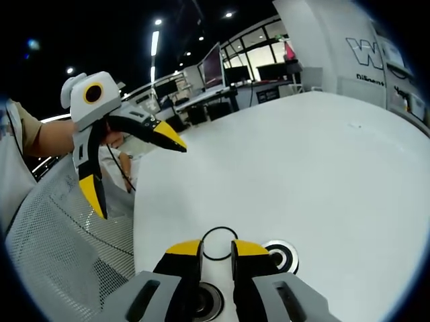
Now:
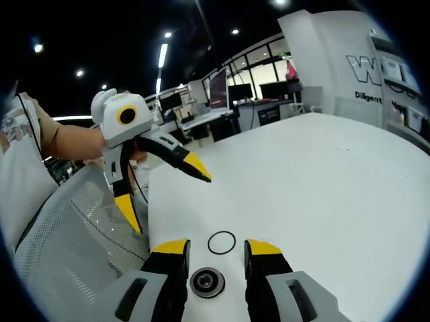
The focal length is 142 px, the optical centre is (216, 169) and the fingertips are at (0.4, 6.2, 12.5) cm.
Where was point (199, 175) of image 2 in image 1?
[173, 145]
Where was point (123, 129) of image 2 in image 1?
[90, 108]
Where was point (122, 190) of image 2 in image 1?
[86, 172]
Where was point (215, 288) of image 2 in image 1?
[211, 312]
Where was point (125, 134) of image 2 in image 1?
[94, 114]
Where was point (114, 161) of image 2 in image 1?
[82, 144]
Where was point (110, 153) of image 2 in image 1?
[79, 136]
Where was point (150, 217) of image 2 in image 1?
[135, 209]
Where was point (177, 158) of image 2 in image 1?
[147, 130]
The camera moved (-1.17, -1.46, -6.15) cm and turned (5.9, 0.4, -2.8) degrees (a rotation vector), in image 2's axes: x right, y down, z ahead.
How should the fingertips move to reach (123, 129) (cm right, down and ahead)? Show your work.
Match in image 1: (90, 108)
Lens distortion: too large to triangulate
Estimated depth ≈ 15.2 cm
Right of the camera ≈ -12.3 cm
Down from the camera ≈ -5.3 cm
Offset = (right, down, depth) - fingertips = (-12.3, -5.3, 15.2) - (0.4, 6.2, 12.5) = (-12.7, -11.5, 2.7) cm
Would the fingertips close on that exact spot? no
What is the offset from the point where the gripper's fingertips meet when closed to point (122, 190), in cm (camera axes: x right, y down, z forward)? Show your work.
Match in image 1: (86, 172)
Lens distortion: too large to triangulate
Estimated depth ≈ 14.8 cm
Right of the camera ≈ -11.8 cm
Down from the camera ≈ 2.6 cm
Offset = (right, down, depth) - fingertips = (-11.8, 2.6, 14.8) - (0.4, 6.2, 12.5) = (-12.2, -3.6, 2.3) cm
Would the fingertips close on that exact spot? no
